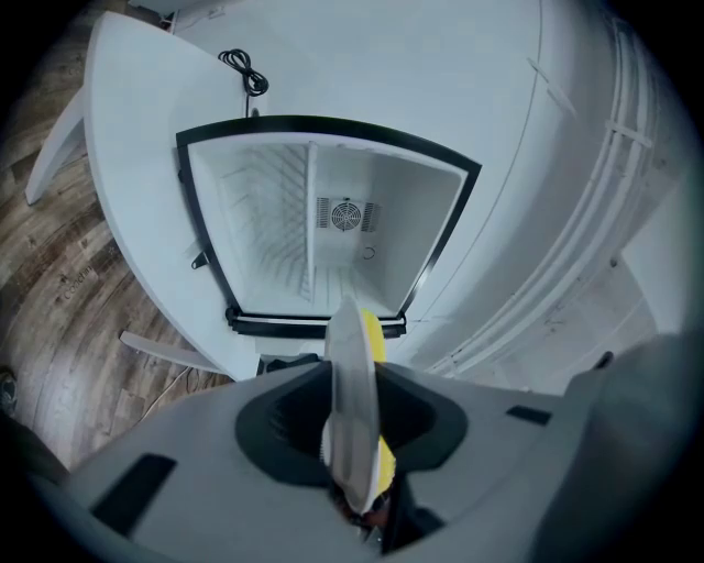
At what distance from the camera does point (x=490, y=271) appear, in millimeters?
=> Roughly 1351 millimeters
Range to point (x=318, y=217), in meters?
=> Roughly 0.445 meters
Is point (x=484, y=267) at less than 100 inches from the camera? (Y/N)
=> Y
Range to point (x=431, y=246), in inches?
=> Roughly 11.7 inches
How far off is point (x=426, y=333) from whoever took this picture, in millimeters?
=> Roughly 2104 millimeters
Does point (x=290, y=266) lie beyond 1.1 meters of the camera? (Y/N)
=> N
